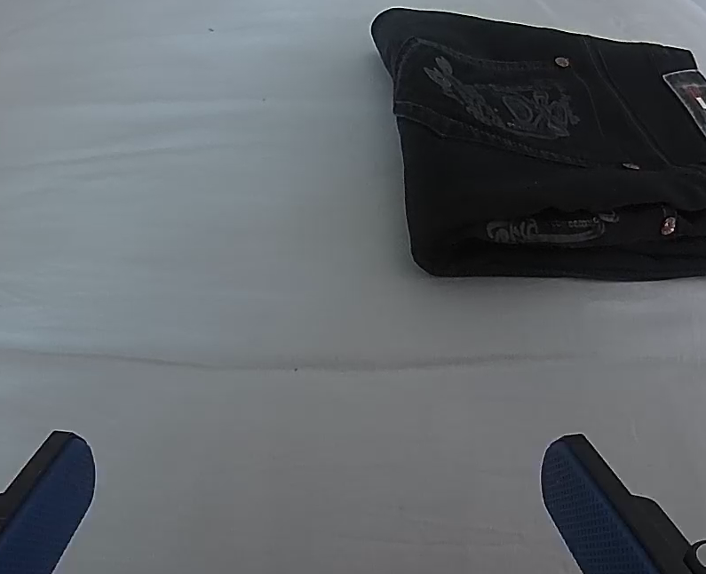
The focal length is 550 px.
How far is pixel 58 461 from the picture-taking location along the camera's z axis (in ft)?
0.303

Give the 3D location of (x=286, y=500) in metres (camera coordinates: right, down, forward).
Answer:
(-0.024, 0.079, 0.193)

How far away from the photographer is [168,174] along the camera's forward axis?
325mm

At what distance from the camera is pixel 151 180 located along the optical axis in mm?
320

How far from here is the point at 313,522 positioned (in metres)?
0.187

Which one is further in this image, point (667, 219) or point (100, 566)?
point (667, 219)

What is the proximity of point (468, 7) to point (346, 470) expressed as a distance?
1.743 feet

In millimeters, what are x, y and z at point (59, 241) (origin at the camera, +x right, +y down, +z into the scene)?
(-165, -26, 282)

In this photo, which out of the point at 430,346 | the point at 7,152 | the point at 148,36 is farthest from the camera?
the point at 148,36

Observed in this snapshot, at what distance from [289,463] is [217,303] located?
8.9 centimetres

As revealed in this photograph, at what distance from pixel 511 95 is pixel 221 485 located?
0.298 m

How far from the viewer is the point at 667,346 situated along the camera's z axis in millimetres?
245

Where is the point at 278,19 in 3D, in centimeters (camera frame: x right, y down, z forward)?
(-7.2, -26.6, 50.3)

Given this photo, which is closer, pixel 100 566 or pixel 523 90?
pixel 100 566

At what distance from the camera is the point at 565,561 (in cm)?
17.7

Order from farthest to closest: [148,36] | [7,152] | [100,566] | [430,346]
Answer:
[148,36] > [7,152] > [430,346] > [100,566]

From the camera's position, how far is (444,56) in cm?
35.7

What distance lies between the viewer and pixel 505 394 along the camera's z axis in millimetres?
226

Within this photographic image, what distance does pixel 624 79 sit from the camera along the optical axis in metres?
0.368

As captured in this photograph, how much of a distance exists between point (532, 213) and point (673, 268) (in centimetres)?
10.1

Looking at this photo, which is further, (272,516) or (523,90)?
(523,90)

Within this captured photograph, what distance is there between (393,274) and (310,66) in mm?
240

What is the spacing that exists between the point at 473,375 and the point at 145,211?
20.0 centimetres
